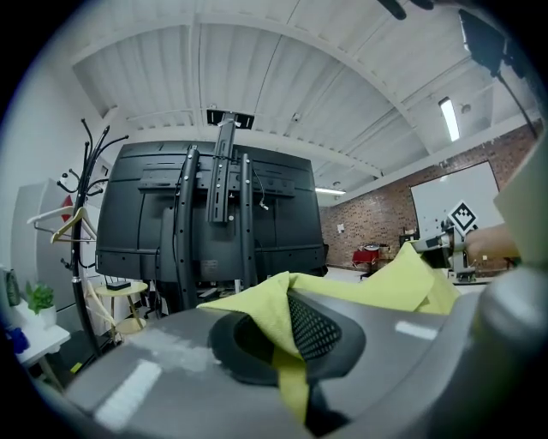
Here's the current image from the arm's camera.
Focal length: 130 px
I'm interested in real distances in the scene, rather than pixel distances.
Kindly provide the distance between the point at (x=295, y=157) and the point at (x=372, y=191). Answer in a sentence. The segment joining the point at (x=295, y=157) and the point at (x=372, y=191) has a length of 3.70 meters.
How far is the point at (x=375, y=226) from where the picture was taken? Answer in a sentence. The point at (x=375, y=226) has a depth from the camera of 3.16 meters.
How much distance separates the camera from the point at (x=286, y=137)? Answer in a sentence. The point at (x=286, y=137) has a depth from the camera of 2.03 meters.
